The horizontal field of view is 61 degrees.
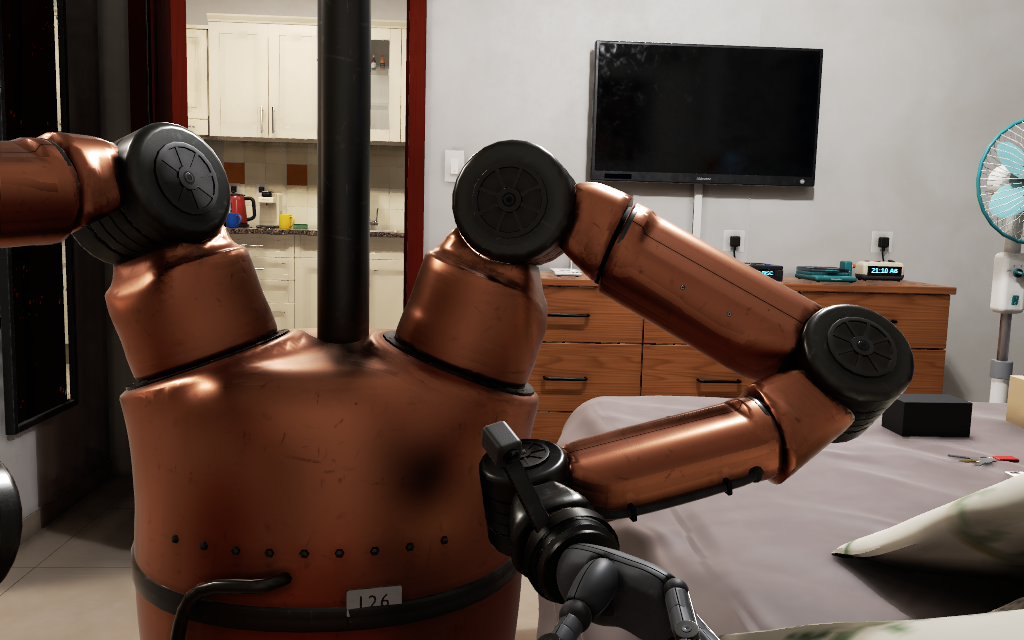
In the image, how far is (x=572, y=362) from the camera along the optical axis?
2909mm

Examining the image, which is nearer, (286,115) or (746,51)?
(746,51)

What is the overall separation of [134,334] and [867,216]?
3093mm

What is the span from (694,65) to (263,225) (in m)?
3.41

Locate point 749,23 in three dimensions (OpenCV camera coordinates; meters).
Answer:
(0.882, -1.101, 3.202)

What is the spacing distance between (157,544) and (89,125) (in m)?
2.74

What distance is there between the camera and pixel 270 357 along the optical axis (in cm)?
75.0

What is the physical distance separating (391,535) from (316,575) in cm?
6.5

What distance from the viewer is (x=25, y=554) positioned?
8.273 feet

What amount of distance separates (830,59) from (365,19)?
9.305ft

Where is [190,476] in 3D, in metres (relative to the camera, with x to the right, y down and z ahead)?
(-0.259, 0.126, 0.694)

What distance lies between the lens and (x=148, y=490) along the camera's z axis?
730 millimetres

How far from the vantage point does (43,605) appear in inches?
86.67

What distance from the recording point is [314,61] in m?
5.61

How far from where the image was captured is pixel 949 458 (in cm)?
146.0

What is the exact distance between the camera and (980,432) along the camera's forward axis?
1.65m

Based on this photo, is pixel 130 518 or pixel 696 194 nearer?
pixel 130 518

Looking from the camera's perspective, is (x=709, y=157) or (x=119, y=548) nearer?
(x=119, y=548)

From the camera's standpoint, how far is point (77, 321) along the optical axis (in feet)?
9.72

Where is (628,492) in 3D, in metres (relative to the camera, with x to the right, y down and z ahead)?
(0.087, 0.129, 0.643)

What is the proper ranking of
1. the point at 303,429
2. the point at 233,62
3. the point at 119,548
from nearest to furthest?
the point at 303,429 → the point at 119,548 → the point at 233,62

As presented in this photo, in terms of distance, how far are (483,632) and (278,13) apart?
19.184 ft

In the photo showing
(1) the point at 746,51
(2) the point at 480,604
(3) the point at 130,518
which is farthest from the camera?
(1) the point at 746,51
